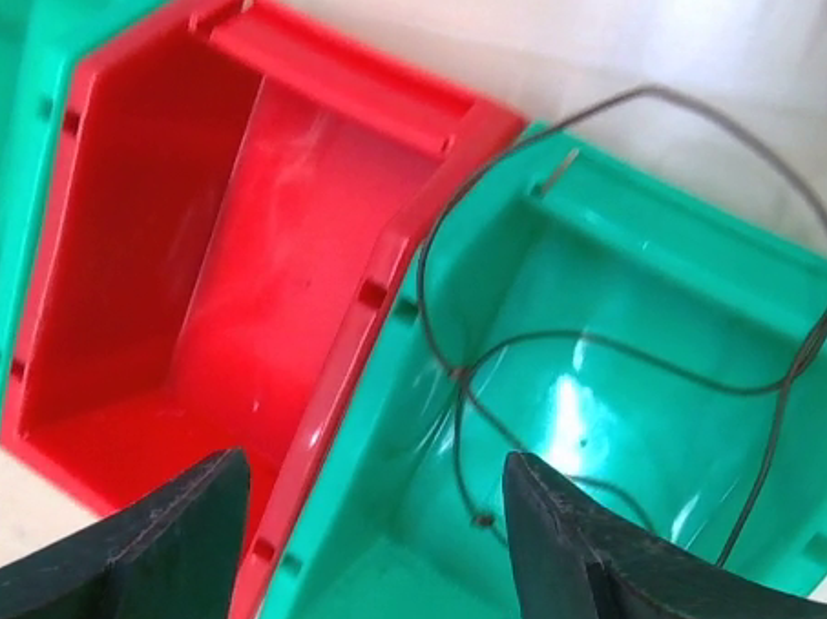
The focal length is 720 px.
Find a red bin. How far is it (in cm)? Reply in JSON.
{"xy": [256, 170], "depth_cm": 27.9}
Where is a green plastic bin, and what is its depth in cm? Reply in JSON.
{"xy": [389, 603], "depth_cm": 26.0}
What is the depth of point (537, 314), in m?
0.25
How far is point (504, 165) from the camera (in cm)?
19.8
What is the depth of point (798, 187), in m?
0.21
